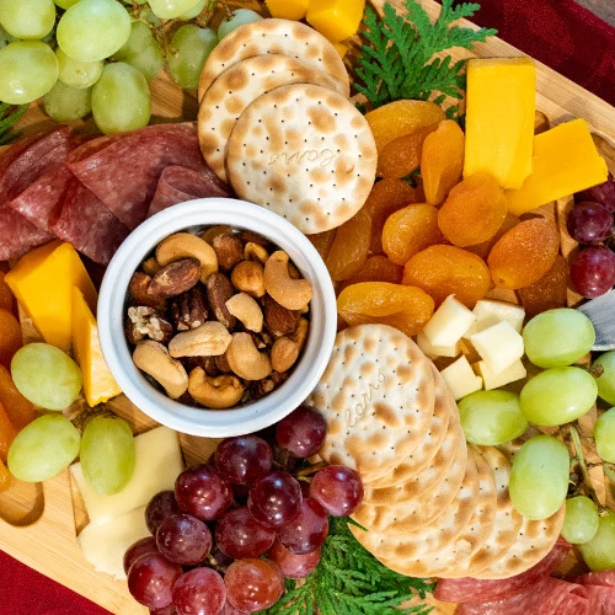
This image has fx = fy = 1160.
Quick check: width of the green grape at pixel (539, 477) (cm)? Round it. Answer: Around 2 cm.
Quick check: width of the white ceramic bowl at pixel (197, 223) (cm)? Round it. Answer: Around 9 cm.
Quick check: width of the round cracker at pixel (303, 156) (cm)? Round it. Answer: Around 6 cm.
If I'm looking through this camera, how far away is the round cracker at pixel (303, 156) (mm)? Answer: Around 460 mm.
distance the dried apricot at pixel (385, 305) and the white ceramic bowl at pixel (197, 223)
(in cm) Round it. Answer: Around 8 cm.
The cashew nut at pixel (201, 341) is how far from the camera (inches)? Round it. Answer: Around 17 in.
